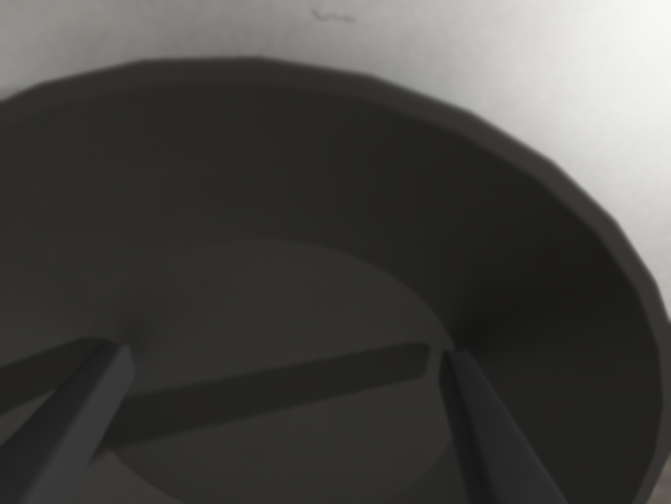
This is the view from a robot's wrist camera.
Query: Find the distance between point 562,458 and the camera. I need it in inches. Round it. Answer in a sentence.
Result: The camera is separated from point 562,458 by 4 in.
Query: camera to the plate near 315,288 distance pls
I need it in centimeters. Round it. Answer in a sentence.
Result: The plate near 315,288 appears at a camera distance of 10 cm.
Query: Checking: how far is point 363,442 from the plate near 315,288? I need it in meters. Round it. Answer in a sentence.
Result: Between point 363,442 and the plate near 315,288, the distance is 0.05 m.
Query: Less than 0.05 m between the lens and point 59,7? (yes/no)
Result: no
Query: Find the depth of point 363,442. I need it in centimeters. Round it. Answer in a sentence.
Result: Point 363,442 has a depth from the camera of 12 cm.
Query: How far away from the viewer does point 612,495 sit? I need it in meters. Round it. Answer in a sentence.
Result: Point 612,495 is at a depth of 0.10 m.
